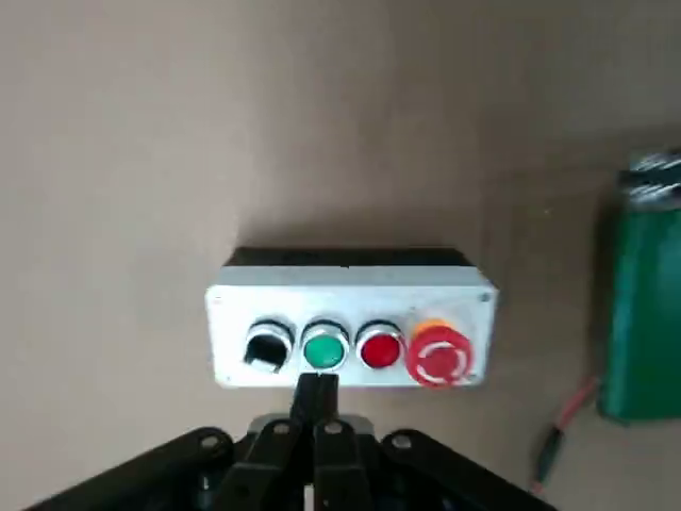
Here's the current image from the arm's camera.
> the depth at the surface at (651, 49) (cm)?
25.8 cm.
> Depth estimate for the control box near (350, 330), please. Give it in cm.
24.8 cm.
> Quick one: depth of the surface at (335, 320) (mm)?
246 mm.
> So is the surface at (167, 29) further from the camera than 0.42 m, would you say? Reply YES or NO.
NO.
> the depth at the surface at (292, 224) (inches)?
11.5 in.
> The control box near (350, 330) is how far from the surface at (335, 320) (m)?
0.011 m.
